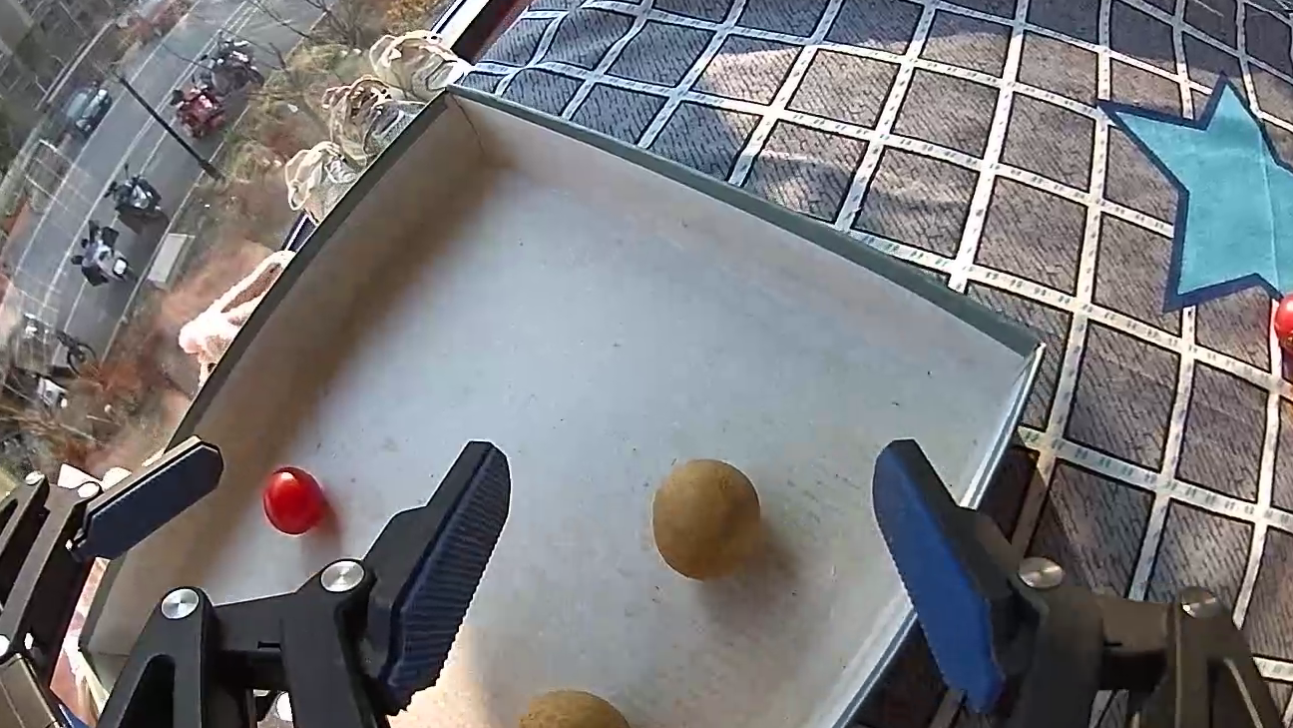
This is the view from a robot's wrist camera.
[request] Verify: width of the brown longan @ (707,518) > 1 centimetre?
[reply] Yes.
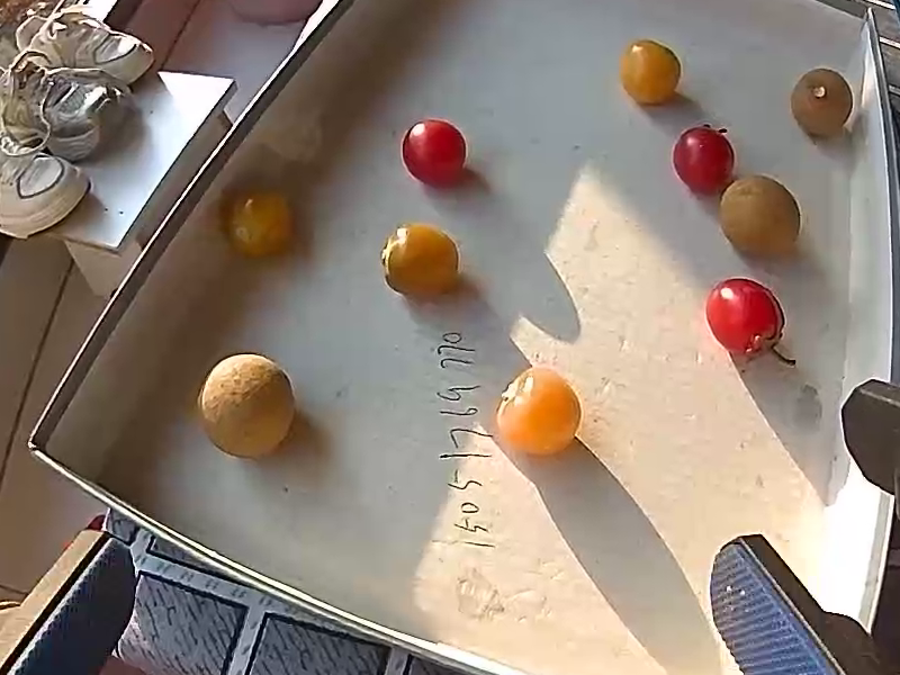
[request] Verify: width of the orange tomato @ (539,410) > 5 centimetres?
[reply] No.
